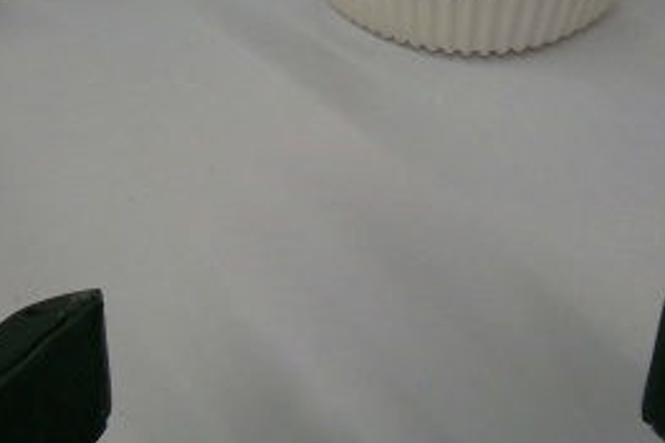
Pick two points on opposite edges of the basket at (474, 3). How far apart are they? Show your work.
Actual span ≈ 11.5 cm
Opposite edges: (337, 8), (610, 8)
Span in the image = 610 - 337 = 273 px
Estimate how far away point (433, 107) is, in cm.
21.6
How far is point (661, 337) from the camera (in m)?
0.083
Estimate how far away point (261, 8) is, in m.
0.272
